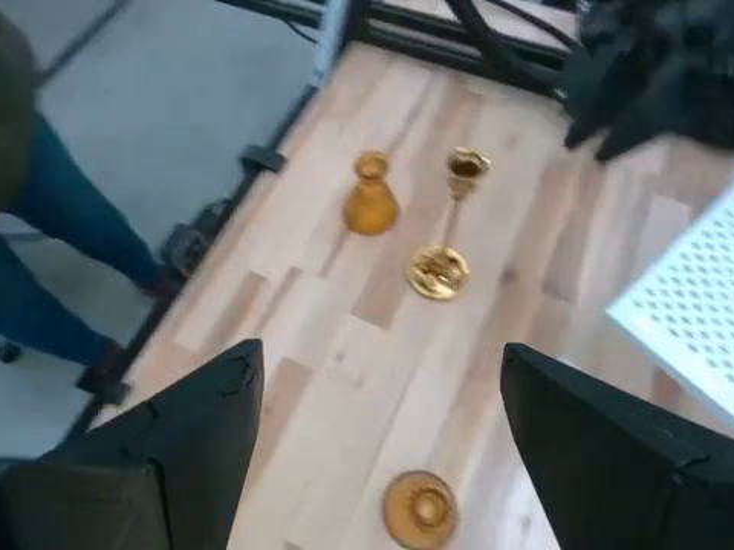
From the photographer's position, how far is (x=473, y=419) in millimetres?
502

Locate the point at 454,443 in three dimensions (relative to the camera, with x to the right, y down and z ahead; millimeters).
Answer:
(86, 166, 492)

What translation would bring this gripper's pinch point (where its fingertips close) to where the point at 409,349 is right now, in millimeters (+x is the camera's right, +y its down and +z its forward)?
(40, 60, 423)

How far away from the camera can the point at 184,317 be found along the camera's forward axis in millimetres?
541

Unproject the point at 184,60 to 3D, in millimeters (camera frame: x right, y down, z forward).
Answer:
(-687, -807, 1815)

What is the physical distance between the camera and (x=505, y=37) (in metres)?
0.723

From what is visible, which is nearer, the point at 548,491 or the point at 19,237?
the point at 548,491

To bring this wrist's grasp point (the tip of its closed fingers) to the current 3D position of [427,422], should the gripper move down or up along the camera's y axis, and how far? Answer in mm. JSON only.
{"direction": "down", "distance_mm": 129}

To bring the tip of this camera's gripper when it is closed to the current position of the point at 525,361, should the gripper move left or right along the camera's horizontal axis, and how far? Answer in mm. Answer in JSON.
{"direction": "right", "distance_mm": 26}

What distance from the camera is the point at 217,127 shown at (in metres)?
1.674

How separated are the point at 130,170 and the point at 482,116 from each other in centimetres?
132.3

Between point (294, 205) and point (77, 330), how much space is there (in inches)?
32.21

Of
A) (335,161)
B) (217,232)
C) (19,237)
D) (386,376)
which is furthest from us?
(19,237)

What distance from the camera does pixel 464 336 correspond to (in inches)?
21.24

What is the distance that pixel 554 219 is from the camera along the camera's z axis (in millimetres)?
606

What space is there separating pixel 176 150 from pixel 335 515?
1.471m

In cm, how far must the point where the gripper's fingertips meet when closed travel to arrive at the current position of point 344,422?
41.1

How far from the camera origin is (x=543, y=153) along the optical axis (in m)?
0.648

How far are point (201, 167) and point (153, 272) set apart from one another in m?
0.446

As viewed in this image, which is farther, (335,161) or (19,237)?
(19,237)

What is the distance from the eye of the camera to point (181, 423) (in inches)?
2.61

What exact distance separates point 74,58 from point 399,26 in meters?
1.654

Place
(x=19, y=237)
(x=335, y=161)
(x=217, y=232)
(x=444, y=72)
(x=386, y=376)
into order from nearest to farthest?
(x=386, y=376), (x=217, y=232), (x=335, y=161), (x=444, y=72), (x=19, y=237)

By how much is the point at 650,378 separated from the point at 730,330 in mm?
139

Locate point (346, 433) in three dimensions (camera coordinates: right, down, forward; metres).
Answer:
(-0.021, 0.158, 0.494)

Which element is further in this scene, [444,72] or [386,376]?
[444,72]

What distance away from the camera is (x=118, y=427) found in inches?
2.56
